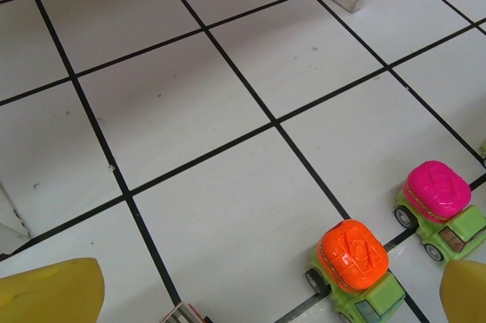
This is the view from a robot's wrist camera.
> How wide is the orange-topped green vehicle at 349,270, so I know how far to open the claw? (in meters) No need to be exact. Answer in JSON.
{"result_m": 0.04}
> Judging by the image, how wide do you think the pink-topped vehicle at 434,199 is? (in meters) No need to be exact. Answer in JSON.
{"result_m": 0.05}
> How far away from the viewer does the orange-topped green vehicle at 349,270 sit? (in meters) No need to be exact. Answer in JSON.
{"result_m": 0.15}
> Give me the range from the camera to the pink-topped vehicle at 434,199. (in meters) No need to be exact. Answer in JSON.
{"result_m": 0.17}
